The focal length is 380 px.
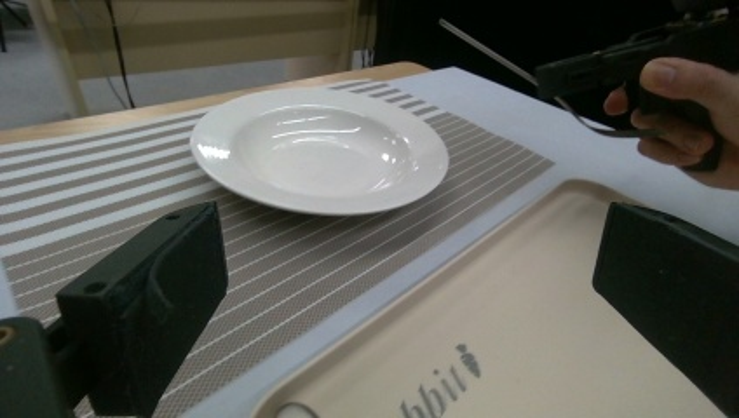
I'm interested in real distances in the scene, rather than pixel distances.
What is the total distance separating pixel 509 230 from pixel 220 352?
0.223 meters

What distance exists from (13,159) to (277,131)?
0.210m

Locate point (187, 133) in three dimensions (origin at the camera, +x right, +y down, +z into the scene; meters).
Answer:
(-0.179, -0.075, 0.370)

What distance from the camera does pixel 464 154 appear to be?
1.352 feet

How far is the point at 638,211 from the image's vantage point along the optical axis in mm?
84

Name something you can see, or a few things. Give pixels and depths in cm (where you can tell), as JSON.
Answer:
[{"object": "metal utensil", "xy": [485, 49]}, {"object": "white deep plate", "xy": [318, 148], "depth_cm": 36.5}, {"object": "beige tray", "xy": [523, 305], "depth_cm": 24.6}]

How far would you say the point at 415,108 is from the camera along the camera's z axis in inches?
19.54

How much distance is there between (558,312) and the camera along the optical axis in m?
0.246

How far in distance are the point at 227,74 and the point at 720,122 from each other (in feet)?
8.543

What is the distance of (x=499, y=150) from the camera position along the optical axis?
1.415ft

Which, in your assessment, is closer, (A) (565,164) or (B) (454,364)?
(B) (454,364)

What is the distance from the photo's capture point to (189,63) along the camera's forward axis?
1.455 metres

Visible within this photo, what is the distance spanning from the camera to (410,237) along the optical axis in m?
0.290

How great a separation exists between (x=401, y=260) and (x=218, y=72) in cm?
256.1

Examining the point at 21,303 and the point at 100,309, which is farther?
the point at 21,303

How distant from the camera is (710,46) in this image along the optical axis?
9.45 inches

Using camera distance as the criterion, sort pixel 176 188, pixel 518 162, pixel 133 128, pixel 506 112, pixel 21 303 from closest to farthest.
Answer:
1. pixel 21 303
2. pixel 176 188
3. pixel 133 128
4. pixel 518 162
5. pixel 506 112

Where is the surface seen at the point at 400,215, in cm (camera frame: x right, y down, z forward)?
(2.5, 0.5, 31.0)
